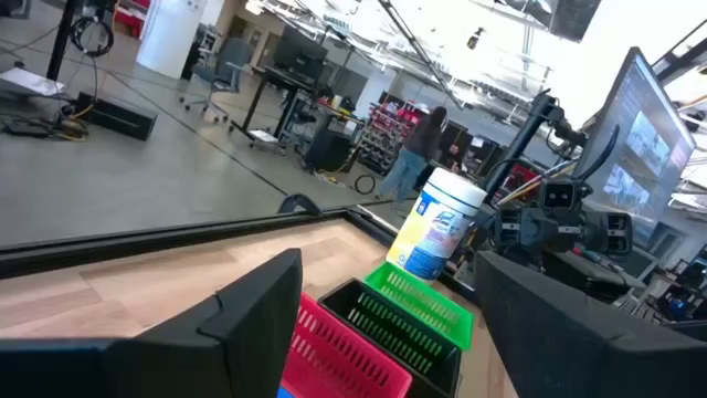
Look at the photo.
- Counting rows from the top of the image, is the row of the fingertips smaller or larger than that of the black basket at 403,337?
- The row number is smaller for the fingertips.
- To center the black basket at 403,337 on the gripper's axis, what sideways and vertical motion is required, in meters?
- Move 0.049 meters to the right and 0.260 meters down.
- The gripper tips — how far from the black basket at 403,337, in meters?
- Approximately 0.379 meters.
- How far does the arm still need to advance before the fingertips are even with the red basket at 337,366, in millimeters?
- 168 millimeters.
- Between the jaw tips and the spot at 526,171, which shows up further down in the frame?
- The jaw tips are further down in the frame.
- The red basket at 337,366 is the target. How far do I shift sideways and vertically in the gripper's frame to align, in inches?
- To center the red basket at 337,366 on the tool axis, the gripper moves 1.1 inches to the left and 8.1 inches down.
